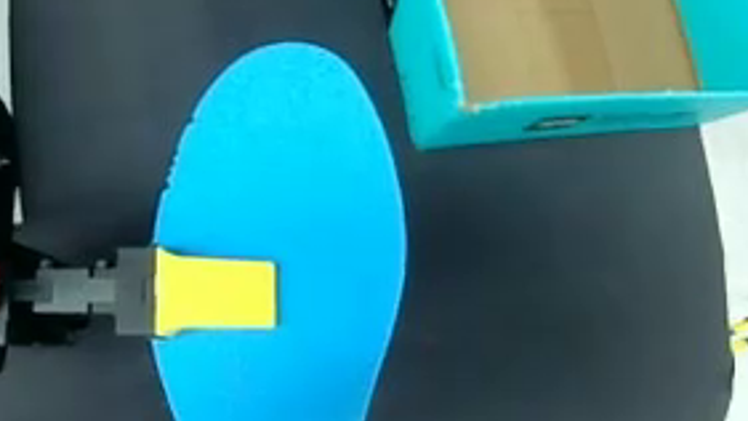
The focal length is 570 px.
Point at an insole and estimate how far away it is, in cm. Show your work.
Pixel: (283, 177)
Edges: (155, 358), (381, 358)
Apparent span = 381 - 155 = 226 px
Actual span ~ 7.8 cm
Distance from the camera = focal length * actual span / apparent span = 570 * 7.8 / 226 = 19.7 cm
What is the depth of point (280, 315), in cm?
18.9
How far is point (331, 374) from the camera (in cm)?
19.0
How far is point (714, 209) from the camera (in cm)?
57.3
